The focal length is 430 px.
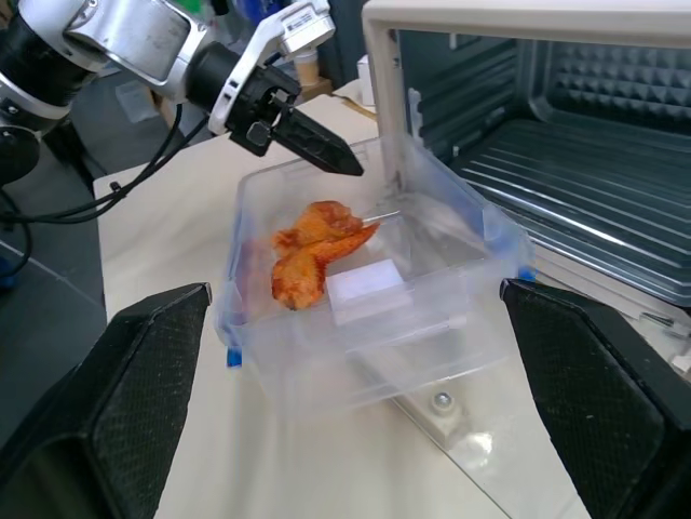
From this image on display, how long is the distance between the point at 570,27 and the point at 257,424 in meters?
0.289

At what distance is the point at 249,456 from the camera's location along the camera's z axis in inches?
10.41

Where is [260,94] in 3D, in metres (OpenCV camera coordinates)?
(-0.051, -0.107, 0.280)

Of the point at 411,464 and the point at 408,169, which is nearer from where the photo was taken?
the point at 411,464

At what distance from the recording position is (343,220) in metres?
0.316

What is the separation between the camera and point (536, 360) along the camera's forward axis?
8.7 cm

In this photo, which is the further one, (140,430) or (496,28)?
(496,28)

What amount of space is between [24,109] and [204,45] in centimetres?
14.4

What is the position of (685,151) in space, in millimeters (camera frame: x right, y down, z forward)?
(295, -90, 359)

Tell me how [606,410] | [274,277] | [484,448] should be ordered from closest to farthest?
1. [606,410]
2. [484,448]
3. [274,277]

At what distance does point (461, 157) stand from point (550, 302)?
346mm

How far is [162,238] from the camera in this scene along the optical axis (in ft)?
1.531

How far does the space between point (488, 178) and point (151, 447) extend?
37.6 centimetres

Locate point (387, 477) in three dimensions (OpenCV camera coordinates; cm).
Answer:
(2.7, 12.4, 23.9)

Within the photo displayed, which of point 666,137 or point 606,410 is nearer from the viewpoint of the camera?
point 606,410

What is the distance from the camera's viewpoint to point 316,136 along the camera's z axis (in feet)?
1.011

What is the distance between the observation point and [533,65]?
41.9 cm

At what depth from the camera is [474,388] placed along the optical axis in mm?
263

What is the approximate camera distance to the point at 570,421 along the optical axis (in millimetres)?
74

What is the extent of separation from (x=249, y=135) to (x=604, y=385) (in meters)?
0.268

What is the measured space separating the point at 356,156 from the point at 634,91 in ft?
0.884

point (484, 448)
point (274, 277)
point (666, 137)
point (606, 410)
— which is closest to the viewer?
point (606, 410)

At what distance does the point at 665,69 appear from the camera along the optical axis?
1.183 feet
